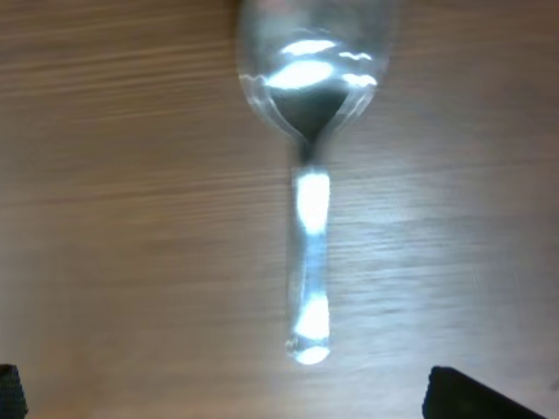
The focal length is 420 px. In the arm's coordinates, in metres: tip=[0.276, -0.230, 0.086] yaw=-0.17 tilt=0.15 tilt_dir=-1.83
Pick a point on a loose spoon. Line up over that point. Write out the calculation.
Loose spoon: pixel (308, 195)
Where the gripper would land: (223, 191)
Gap right in the picture ≈ 0.035 m
Gap up in the picture ≈ -0.001 m
Picture right, in the arm's axes = (cos(yaw), sin(yaw)) = (cos(-0.17), sin(-0.17)) = (0.986, -0.169)
Picture up, in the arm's axes = (-sin(yaw), cos(yaw)) = (0.169, 0.986)
Move = gap right × picture right + gap up × picture up = 0.035 × (0.986, -0.169) + (-0.001) × (0.169, 0.986) = (0.034, -0.007) m
Goal = tip + move = (0.276, -0.230) + (0.034, -0.007) = (0.310, -0.237) m
Length of the move = √(0.034² + (-0.007)²) = 0.035 m
Lined up already (within 0.02 m)? 0.035 ≥ 0.02, so no
